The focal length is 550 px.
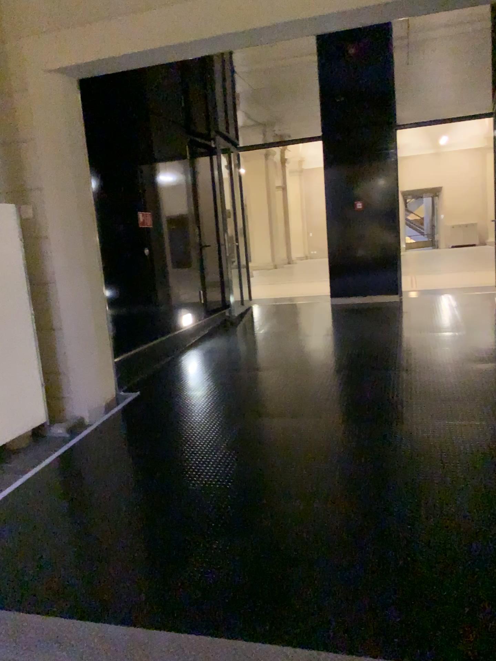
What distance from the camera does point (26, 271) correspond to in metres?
4.49

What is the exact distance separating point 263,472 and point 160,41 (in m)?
3.23

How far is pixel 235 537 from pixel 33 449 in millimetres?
2060

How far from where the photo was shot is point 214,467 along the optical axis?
3438 mm

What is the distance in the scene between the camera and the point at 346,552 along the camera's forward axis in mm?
2504

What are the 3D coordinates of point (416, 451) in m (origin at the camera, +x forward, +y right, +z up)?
(3.34, 1.03, -0.78)

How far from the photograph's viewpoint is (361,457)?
3.37 m

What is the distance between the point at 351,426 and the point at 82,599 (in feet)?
6.71

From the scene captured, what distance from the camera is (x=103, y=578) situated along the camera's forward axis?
249 cm

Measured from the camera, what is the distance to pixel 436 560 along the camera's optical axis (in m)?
2.37

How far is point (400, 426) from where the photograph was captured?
3674 mm

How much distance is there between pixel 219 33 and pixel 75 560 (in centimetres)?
362

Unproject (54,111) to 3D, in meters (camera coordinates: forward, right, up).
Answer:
(4.52, -1.58, 1.75)

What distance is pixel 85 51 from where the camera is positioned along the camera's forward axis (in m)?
4.32

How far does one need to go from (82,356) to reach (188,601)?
3.02 metres

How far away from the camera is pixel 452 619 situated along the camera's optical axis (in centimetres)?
202

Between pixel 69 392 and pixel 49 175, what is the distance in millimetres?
1844

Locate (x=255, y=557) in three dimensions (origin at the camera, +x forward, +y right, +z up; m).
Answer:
(2.49, 0.04, -1.06)
